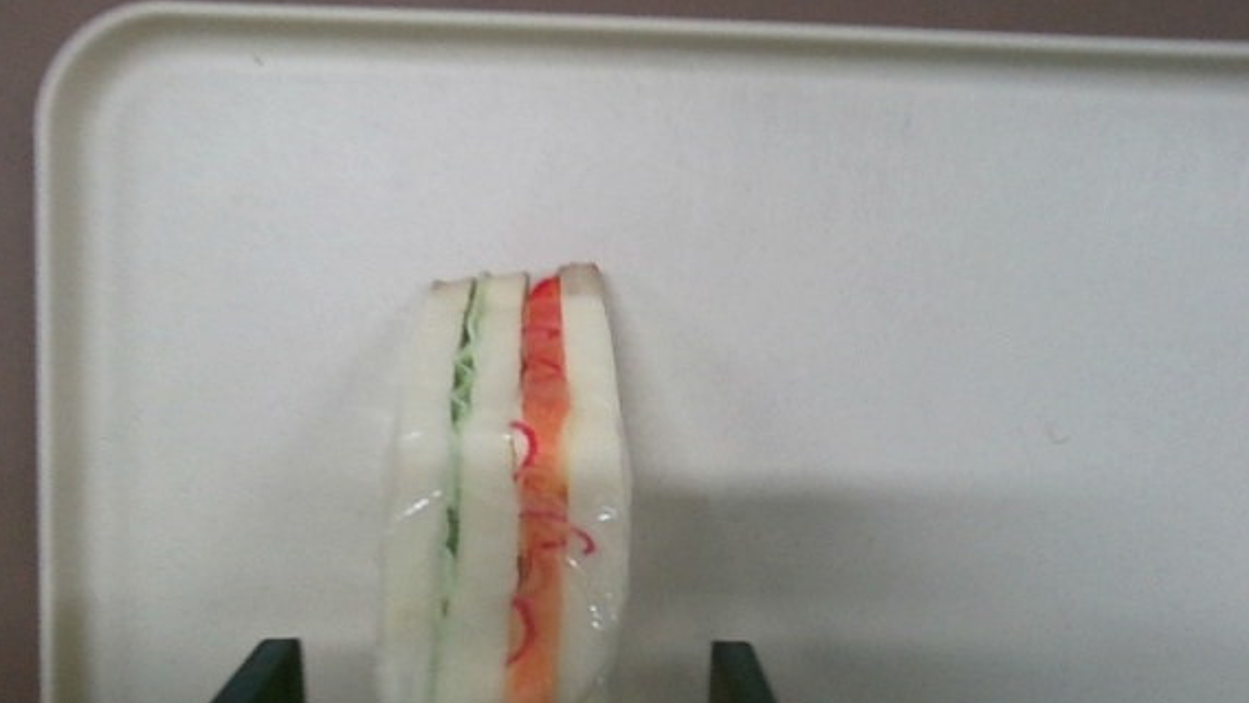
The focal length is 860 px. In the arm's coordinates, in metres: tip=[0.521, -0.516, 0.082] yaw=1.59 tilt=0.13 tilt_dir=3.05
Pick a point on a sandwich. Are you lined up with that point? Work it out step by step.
Sandwich: at (506, 583)
Where the gripper would land: (512, 666)
Gap right in the image ~ -0.001 m
Gap up in the image ~ 0.018 m
Image right, in the arm's axes = (cos(yaw), sin(yaw)) = (cos(1.59), sin(1.59)) = (-0.019, 1.000)
Image up, in the arm's axes = (-sin(yaw), cos(yaw)) = (-1.000, -0.019)
Move = gap right * image right + gap up * image up = -0.001 * (-0.019, 1.000) + 0.018 * (-1.000, -0.019) = (-0.018, -0.001) m
Target = tip + move = (0.521, -0.516) + (-0.018, -0.001) = (0.503, -0.517) m
Distance to move = sqrt((-0.018)**2 + (-0.001)**2) = 0.018 m
Lined up (within 0.02 m)? 0.018 < 0.02, so yes
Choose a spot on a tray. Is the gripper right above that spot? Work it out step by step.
Tray: at (922, 251)
Where the gripper would land: (512, 666)
Gap right in the image ~ 0.111 m
Gap up in the image ~ 0.089 m
Image right, in the arm's axes = (cos(yaw), sin(yaw)) = (cos(1.59), sin(1.59)) = (-0.019, 1.000)
Image up, in the arm's axes = (-sin(yaw), cos(yaw)) = (-1.000, -0.019)
Move = gap right * image right + gap up * image up = 0.111 * (-0.019, 1.000) + 0.089 * (-1.000, -0.019) = (-0.091, 0.109) m
Target = tip + move = (0.521, -0.516) + (-0.091, 0.109) = (0.430, -0.407) m
Distance to move = sqrt((-0.091)**2 + 0.109**2) = 0.142 m
Lined up (within 0.02 m)? 0.142 >= 0.02, so no
